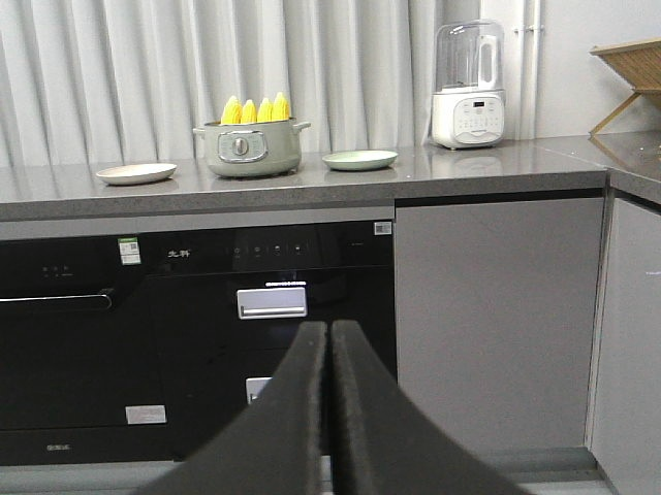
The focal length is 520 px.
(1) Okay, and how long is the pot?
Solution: Taking its longest dimension, the pot measures about 0.2 meters.
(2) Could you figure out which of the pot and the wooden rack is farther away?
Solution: Seen from the camera, of the pot and the wooden rack the further one is the wooden rack.
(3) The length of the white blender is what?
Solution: At its longest, the white blender measures roughly 0.4 meters.
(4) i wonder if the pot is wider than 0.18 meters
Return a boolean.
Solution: False
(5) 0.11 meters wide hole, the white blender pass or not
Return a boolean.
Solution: False
